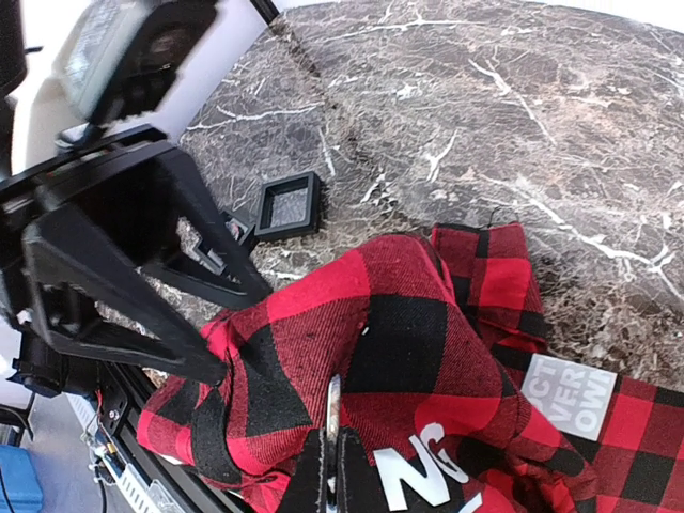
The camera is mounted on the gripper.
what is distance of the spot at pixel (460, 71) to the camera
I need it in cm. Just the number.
38.8

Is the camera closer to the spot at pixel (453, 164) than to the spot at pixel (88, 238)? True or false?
false

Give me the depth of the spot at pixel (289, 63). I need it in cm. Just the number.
54.8

